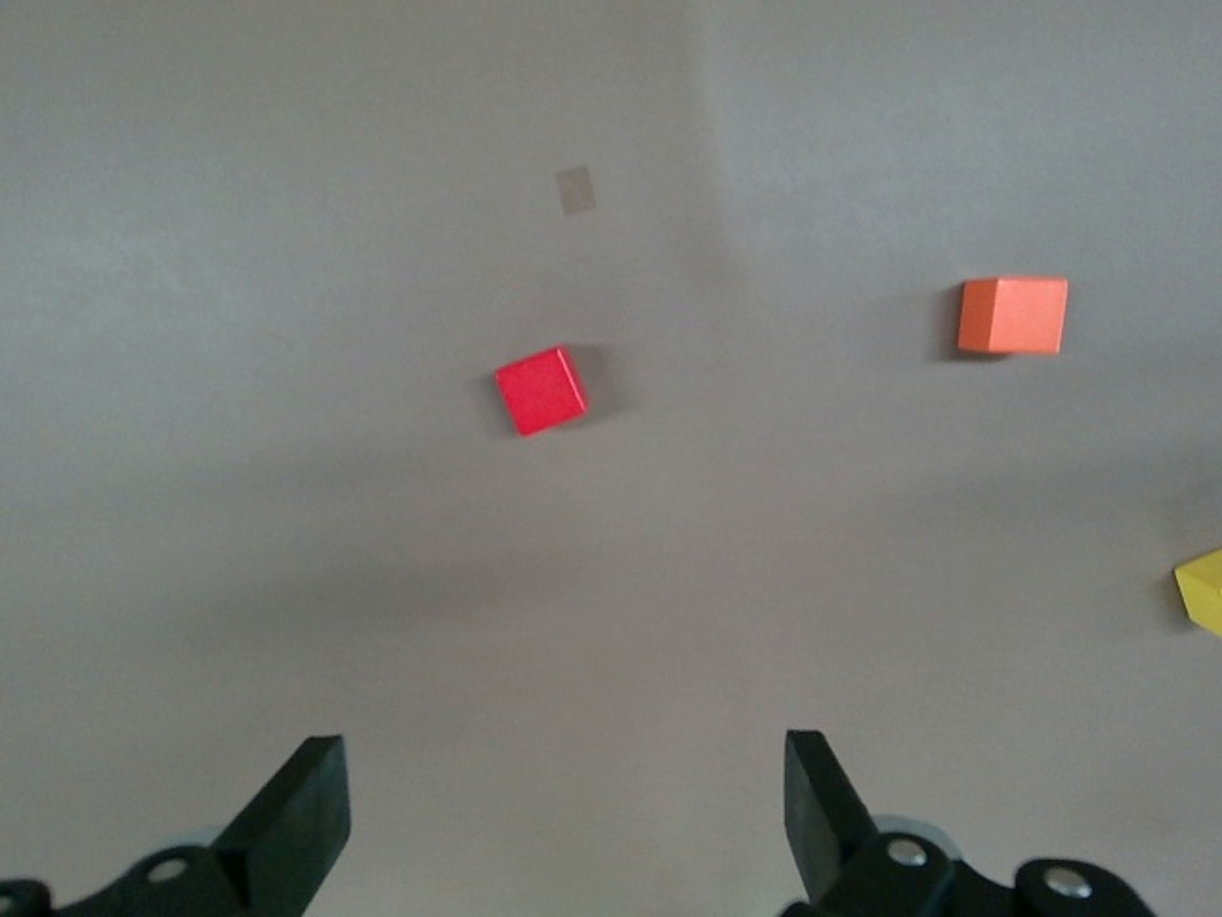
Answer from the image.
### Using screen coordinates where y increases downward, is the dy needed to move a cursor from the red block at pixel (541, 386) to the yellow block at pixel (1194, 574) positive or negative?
Positive

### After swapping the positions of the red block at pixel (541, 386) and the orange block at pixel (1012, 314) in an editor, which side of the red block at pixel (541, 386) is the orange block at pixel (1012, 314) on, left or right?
Left

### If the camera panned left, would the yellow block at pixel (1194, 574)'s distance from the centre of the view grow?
Yes

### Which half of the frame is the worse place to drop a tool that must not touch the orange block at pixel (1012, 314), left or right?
Right

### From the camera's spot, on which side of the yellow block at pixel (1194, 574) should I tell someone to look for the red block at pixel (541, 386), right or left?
Left

